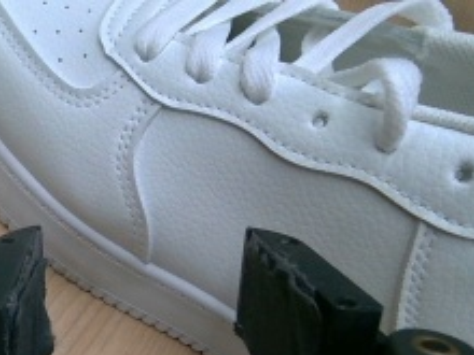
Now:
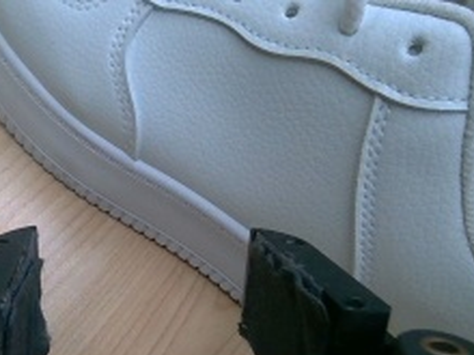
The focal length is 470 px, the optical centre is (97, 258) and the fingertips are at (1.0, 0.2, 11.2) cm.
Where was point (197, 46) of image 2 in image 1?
[212, 150]
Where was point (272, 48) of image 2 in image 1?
[299, 160]
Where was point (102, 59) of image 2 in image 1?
[106, 161]
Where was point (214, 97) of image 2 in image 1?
[234, 205]
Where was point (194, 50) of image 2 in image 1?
[210, 155]
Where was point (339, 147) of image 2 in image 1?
[377, 268]
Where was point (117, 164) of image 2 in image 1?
[126, 266]
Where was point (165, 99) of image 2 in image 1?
[178, 204]
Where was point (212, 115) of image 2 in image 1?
[231, 222]
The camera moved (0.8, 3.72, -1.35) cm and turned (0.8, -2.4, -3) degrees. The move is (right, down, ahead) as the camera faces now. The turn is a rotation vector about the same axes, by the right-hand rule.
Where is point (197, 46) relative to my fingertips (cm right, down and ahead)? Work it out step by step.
In image 1: (212, 150)
Lens distortion: small
Without the rotation = (212, 150) rotated by (-0.8, 2.4, 3) degrees = (238, 162)
Parallax in y = 162 − 46 = 116 px
Pixels from centre = 162 − 258 = -96 px
Depth = (focal length × move down − pixels from centre × move ahead) / parallax = (470 × 3.72 − (-96) × (-1.35)) / 116 = (1748.4 − 129.6) / 116 = 1618.8 / 116 = 14.0 cm
Right of the camera = (x − centre x) × depth / focal length = (197 − 97) × 14.0 / 470 = 3.0 cm
Down from the camera = (y − centre y) × depth / focal length = (46 − 258) × 14.0 / 470 = -6.3 cm
From the fingertips = (right, down, depth) − fingertips = (3.0, -6.3, 14.0) − (1.0, 0.2, 11.2) = (2.0, -6.5, 2.8) cm
Between the fingers? no
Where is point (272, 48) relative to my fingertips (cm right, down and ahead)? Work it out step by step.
In image 1: (299, 160)
Lens distortion: small
Without the rotation = (299, 160) rotated by (-0.8, 2.4, 3) degrees = (327, 176)
Parallax in y = 176 − 48 = 128 px
Pixels from centre = 176 − 258 = -82 px
Depth = (focal length × move down − pixels from centre × move ahead) / parallax = (470 × 3.72 − (-82) × (-1.35)) / 128 = (1748.4 − 110.7) / 128 = 1637.7 / 128 = 12.8 cm
Right of the camera = (x − centre x) × depth / focal length = (272 − 97) × 12.8 / 470 = 4.8 cm
Down from the camera = (y − centre y) × depth / focal length = (48 − 258) × 12.8 / 470 = -5.7 cm
From the fingertips = (right, down, depth) − fingertips = (4.8, -5.7, 12.8) − (1.0, 0.2, 11.2) = (3.8, -5.9, 1.6) cm
Between the fingers? no
